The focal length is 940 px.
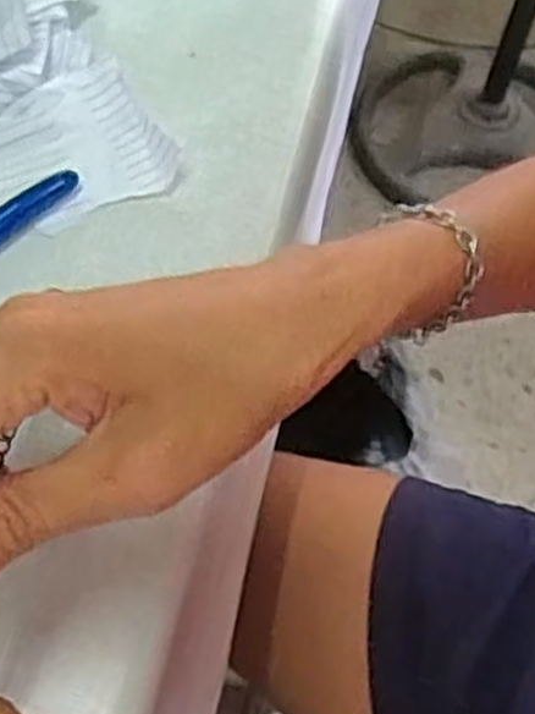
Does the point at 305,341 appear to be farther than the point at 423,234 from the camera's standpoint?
No

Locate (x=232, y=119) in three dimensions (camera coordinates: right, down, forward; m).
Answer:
(-0.016, -0.107, 0.414)

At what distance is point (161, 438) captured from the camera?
0.814ft

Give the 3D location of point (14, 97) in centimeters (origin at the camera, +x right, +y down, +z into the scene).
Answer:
(-11.2, -11.4, 39.7)

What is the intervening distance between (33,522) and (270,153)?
0.212m

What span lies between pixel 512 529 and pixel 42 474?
341mm

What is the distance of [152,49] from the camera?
0.430 metres

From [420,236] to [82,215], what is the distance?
154 mm

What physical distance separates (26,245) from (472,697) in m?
0.290

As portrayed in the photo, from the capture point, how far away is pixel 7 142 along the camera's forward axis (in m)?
0.396

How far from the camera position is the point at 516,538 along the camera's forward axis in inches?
20.58

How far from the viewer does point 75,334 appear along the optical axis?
0.793ft

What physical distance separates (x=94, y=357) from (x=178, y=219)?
0.528 feet

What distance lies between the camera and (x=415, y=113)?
1.470m

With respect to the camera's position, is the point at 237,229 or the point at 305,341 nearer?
the point at 305,341

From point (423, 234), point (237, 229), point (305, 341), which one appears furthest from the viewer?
point (237, 229)

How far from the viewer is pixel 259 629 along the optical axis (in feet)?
1.735

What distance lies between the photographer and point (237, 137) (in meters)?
0.409

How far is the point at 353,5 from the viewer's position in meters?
0.469

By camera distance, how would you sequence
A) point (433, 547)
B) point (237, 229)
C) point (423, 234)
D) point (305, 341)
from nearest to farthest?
point (305, 341) < point (423, 234) < point (237, 229) < point (433, 547)

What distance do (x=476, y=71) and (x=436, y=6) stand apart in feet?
0.639

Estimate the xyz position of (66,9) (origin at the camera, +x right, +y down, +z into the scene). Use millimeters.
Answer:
(-96, -164, 422)
